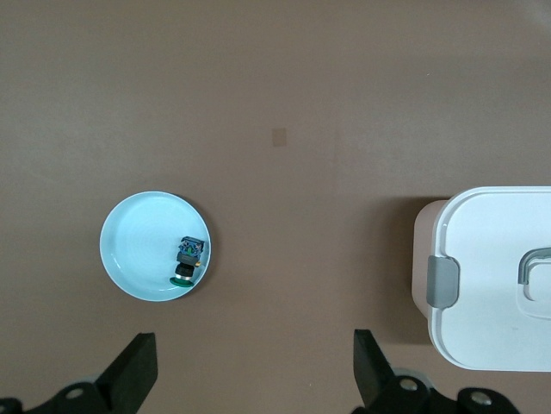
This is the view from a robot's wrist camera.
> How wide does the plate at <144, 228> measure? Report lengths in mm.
Approx. 183 mm
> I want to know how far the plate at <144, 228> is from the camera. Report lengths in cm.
Approx. 56.3 cm
